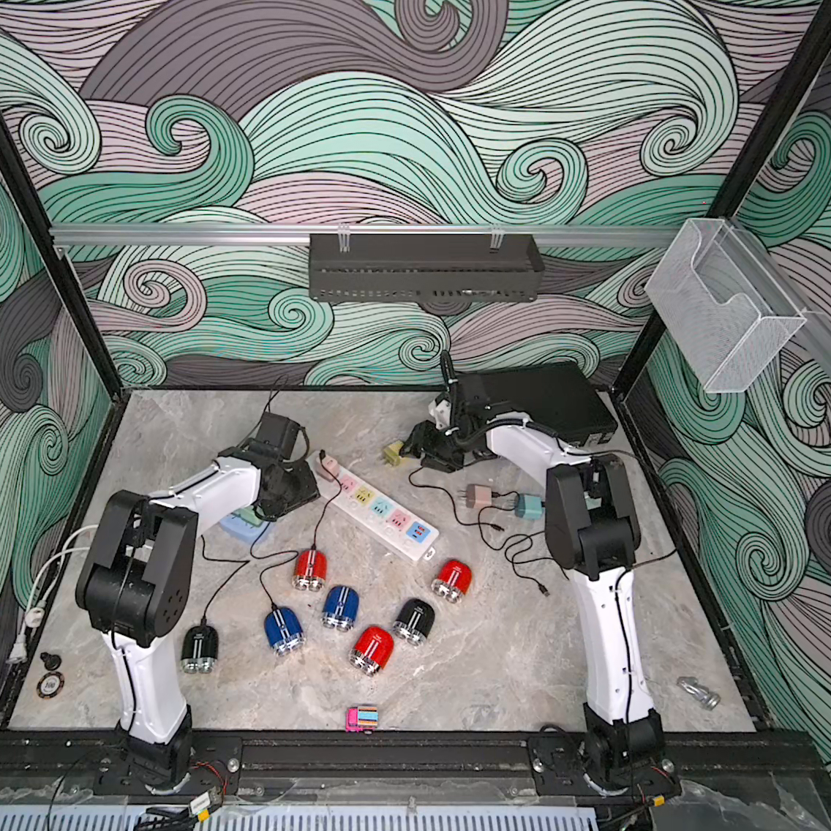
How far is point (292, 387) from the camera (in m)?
1.267
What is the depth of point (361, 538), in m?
0.992
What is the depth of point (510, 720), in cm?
79.4
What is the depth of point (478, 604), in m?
0.906
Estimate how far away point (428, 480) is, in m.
1.061
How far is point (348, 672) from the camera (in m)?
0.838
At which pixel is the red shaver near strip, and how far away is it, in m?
(311, 566), 0.919 m
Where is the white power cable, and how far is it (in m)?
(33, 617), 0.918 m
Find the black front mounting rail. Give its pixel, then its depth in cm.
(399, 764), 76.2 cm
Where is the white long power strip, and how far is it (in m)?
(371, 513), 0.989 m
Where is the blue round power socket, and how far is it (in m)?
(238, 528), 0.972 m
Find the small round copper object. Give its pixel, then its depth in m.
(50, 685), 0.821 m
